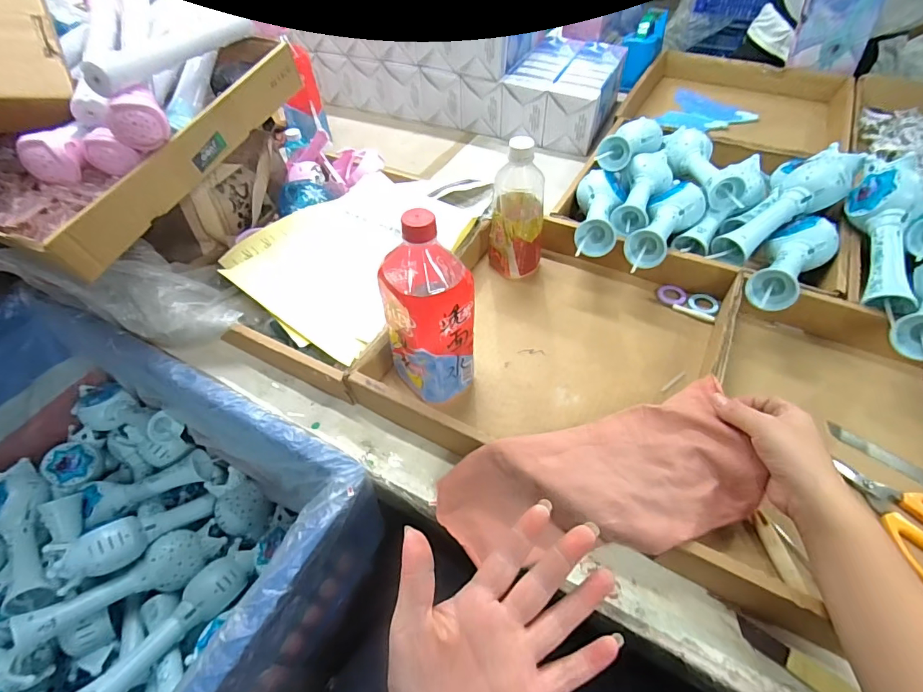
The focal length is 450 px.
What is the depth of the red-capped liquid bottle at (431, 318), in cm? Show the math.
Edges: (412, 208), (451, 399)
Real size ≈ 19.8 cm
Apparent size = sqrt((451 - 412)^2 + (399 - 208)^2) = 195 px
Depth = focal length * real size / apparent size = 450 * 19.8 / 195 = 45.7 cm
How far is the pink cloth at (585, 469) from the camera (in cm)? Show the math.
Edges: (449, 533), (750, 444)
Real size ≈ 29.3 cm
Apparent size = sqrt((750 - 449)^2 + (533 - 444)^2) = 314 px
Depth = focal length * real size / apparent size = 450 * 29.3 / 314 = 42.0 cm
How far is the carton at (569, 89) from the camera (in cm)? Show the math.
Edges: (500, 82), (614, 103)
Real size ≈ 23.3 cm
Apparent size = sqrt((614 - 500)^2 + (103 - 82)^2) = 116 px
Depth = focal length * real size / apparent size = 450 * 23.3 / 116 = 90.4 cm
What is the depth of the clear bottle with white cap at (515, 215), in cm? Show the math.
Edges: (524, 135), (512, 278)
Real size ≈ 19.3 cm
Apparent size = sqrt((524 - 512)^2 + (278 - 135)^2) = 144 px
Depth = focal length * real size / apparent size = 450 * 19.3 / 144 = 60.3 cm
